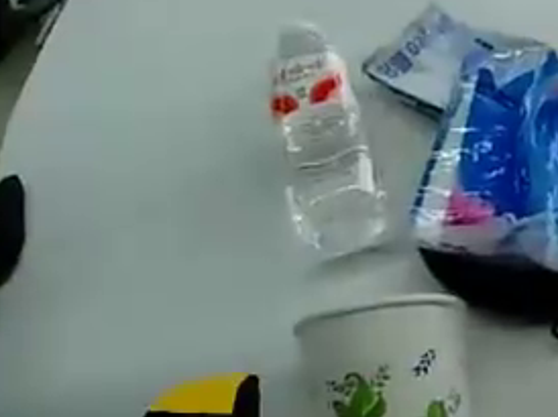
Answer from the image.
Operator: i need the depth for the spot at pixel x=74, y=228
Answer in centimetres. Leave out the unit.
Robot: 31.7
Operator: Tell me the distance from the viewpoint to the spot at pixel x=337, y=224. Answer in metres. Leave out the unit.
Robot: 0.226
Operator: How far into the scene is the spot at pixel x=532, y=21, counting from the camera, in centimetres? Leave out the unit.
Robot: 30.1
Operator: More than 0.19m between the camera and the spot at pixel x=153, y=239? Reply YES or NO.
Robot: YES
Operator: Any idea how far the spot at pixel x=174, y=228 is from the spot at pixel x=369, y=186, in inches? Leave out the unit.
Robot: 5.5
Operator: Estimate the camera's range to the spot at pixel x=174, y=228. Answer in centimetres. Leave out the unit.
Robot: 28.6
